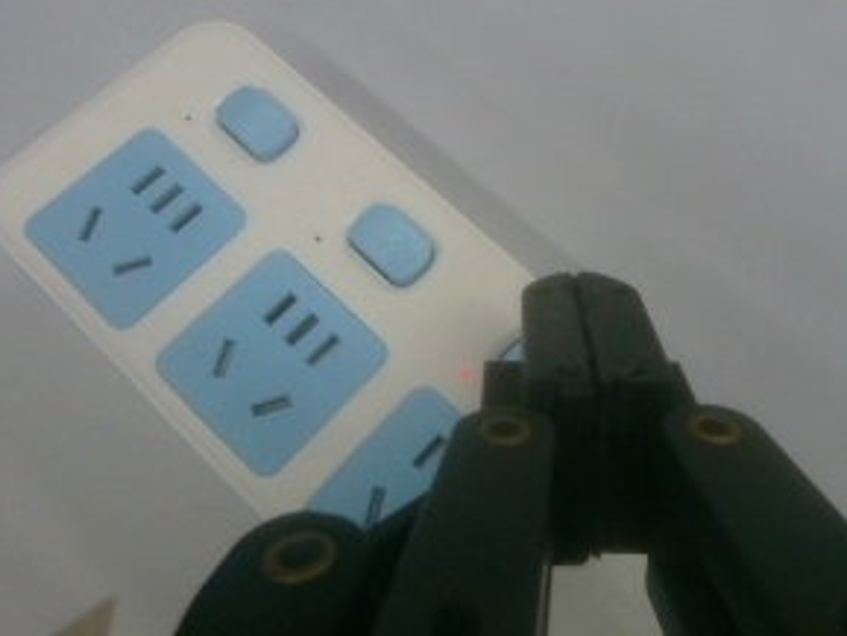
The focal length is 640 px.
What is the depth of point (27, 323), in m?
0.155
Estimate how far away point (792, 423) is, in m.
0.159
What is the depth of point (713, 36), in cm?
19.2
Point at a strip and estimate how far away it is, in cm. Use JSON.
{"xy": [194, 297], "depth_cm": 12.9}
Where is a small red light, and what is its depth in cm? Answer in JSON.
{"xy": [464, 370], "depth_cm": 12.8}
